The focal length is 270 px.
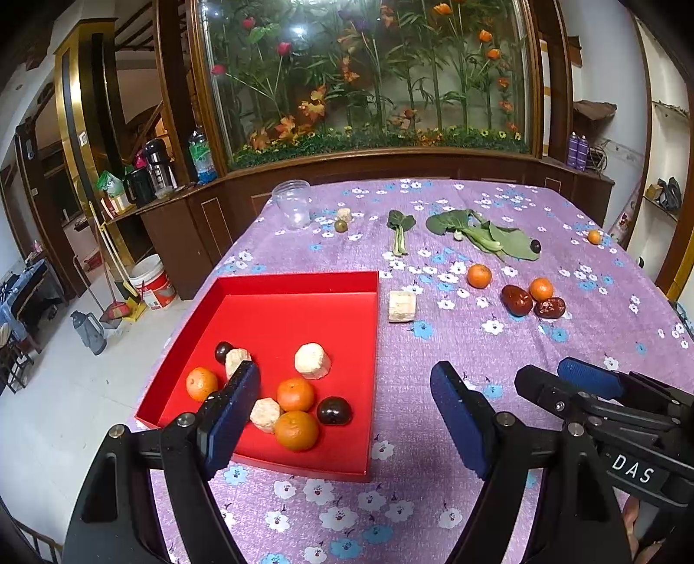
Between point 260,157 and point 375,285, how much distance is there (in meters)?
1.280

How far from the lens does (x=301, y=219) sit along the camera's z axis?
0.516m

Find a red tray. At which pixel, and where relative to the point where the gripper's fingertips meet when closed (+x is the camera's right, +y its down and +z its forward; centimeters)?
(299, 286), offset (-6.1, -4.2, 21.9)

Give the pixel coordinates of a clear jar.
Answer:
[294,204]

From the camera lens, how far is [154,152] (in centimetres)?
122.8

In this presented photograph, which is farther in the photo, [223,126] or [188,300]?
[188,300]

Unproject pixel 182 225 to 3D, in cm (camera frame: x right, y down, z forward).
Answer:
(-94.2, -38.2, 129.2)

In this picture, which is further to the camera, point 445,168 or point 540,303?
point 445,168

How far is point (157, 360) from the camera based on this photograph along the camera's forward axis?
11.19 inches

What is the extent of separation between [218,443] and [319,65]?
1462mm

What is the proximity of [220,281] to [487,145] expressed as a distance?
4.774 ft

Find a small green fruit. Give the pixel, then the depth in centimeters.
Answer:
(341,226), 47.7 centimeters

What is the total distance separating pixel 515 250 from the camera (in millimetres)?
380

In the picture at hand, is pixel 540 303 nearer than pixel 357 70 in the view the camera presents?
Yes

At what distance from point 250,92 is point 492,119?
1320 millimetres

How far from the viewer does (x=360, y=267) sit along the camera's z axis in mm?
387

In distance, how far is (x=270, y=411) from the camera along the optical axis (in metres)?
0.207

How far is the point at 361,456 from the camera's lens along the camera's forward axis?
185 millimetres

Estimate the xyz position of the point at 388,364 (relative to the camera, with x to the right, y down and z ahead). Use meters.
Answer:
(0.043, 0.072, 0.258)

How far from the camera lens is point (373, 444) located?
0.194 meters
